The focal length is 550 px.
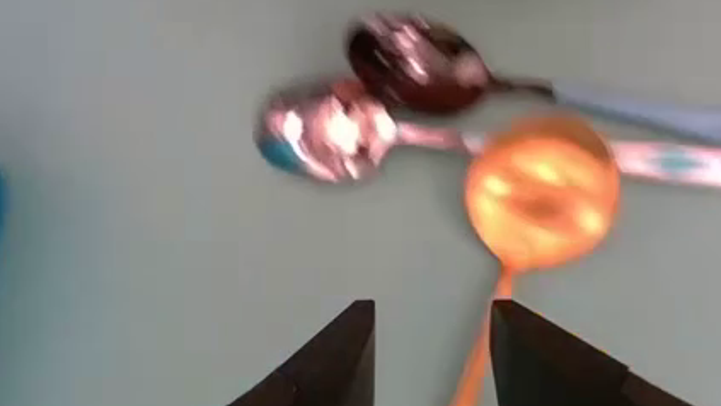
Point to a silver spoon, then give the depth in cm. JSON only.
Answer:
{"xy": [333, 132], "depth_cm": 20.4}

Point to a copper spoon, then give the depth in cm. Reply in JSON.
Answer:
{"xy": [542, 195], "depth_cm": 18.8}

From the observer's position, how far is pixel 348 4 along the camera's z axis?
22.1cm

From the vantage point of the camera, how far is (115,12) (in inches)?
8.91

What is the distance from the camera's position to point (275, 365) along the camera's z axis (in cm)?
21.2

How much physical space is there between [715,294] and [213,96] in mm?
208

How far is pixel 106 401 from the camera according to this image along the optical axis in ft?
0.695

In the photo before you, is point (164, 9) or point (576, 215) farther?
point (164, 9)

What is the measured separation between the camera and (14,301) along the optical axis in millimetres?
216

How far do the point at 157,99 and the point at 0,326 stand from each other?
0.107m

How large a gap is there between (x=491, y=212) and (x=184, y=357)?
129mm

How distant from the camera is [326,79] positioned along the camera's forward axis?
8.53 inches

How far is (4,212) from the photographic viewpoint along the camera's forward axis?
21.8 cm

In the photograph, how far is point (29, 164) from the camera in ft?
0.726

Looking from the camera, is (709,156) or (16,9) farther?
(16,9)

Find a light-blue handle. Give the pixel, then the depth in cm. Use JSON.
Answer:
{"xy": [682, 120], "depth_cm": 20.0}

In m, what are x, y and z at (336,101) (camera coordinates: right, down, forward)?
(-0.008, -0.037, 0.205)

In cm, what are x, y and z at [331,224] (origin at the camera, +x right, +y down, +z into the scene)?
(-1.1, 0.9, 21.7)

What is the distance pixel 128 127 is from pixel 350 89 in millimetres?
91

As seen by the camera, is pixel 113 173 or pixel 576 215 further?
pixel 113 173
